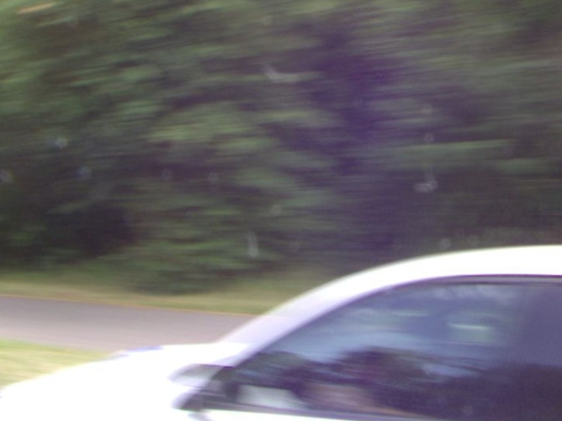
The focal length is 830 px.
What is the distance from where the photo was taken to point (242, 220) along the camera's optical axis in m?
14.8

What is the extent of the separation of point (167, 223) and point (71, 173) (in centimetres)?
615

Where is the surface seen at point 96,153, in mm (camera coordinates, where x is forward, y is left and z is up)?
(14602, 3135, 951)

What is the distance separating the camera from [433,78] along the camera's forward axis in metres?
12.4

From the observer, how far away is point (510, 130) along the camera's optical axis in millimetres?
13839

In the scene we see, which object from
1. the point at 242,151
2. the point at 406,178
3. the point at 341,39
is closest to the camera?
the point at 406,178

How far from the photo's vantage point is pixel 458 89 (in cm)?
1269

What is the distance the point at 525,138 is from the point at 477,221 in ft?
8.68

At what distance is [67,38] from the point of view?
13787mm

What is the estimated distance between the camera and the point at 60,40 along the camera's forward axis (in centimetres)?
1614

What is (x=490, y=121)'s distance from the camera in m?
12.8

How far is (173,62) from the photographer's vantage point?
1366 centimetres

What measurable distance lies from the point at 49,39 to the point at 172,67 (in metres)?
1.95

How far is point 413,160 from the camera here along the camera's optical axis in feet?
39.7

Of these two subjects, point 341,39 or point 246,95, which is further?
point 341,39

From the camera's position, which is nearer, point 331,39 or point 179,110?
point 179,110

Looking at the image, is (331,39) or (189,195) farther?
(331,39)

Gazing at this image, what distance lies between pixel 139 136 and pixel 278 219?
142 inches

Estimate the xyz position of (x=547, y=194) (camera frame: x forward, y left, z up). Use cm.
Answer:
(1291, -429, 25)

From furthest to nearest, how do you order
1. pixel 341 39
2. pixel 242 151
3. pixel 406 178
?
pixel 341 39 → pixel 242 151 → pixel 406 178

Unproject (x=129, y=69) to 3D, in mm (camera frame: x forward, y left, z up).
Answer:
(13721, 2415, 2213)

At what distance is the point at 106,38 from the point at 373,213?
267 inches

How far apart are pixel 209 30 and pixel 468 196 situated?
5441 millimetres
